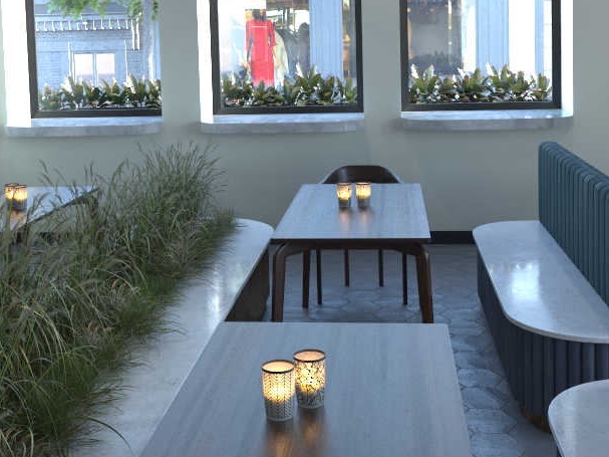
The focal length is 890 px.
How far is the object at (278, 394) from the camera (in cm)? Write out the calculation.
Edge pixels: (278, 359), (278, 421)
True size ≈ 14.2 cm
Apparent size = 421 - 359 = 62 px
Depth = focal length × true size / apparent size = 890 × 14.2 / 62 = 203.8 cm
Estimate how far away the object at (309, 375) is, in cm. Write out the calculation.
Edge pixels: (308, 349), (310, 409)
True size ≈ 14.3 cm
Apparent size = √((310 - 308)² + (409 - 349)²) = 60 px
Depth = focal length × true size / apparent size = 890 × 14.3 / 60 = 212.1 cm
